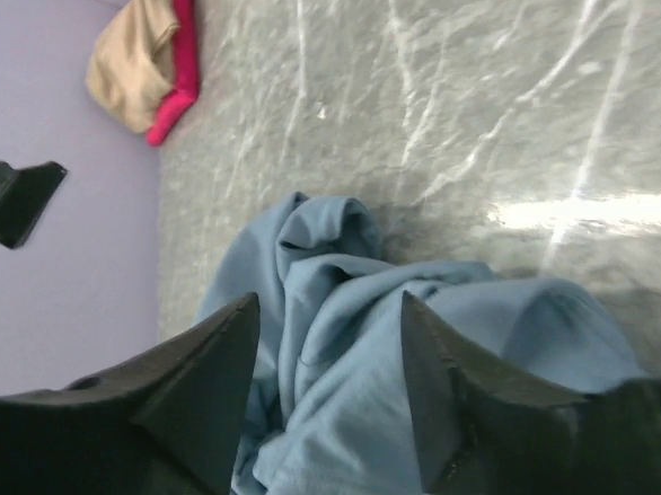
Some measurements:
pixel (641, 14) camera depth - 16.3 cm
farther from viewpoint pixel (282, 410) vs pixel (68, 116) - pixel (68, 116)
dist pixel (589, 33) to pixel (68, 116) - 77.5 cm
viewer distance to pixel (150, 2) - 56.0 cm
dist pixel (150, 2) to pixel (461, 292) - 58.3 cm
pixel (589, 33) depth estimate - 17.9 cm
